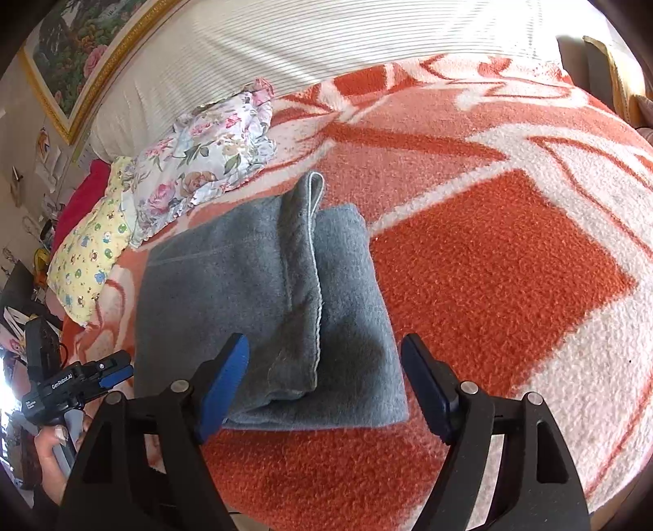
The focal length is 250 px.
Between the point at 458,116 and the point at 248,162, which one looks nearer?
the point at 458,116

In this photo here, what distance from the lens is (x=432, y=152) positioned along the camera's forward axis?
0.252 meters

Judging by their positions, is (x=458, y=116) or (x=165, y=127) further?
(x=165, y=127)

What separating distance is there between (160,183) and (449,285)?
599mm

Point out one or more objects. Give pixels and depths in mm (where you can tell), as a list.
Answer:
- striped headboard [326,44]
- yellow printed pillow [90,253]
- floral pillow [207,159]: 425 mm
- pants [252,293]

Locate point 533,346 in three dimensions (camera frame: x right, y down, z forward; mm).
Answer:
(132, 48, 112)

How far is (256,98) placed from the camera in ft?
1.537

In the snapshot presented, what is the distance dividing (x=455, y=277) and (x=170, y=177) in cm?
57.2

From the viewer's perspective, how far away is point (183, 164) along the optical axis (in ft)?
1.458

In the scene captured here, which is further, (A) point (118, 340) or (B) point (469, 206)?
(A) point (118, 340)

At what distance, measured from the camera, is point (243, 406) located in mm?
140

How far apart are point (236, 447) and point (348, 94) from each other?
621 mm

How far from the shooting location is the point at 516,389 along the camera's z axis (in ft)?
0.347

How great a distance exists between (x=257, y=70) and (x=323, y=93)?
0.535 ft

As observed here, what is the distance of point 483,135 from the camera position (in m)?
0.230

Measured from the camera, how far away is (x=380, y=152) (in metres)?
0.295

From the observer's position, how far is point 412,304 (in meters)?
0.170

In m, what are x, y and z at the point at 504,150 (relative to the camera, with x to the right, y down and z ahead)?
(0.204, -0.136, 0.206)
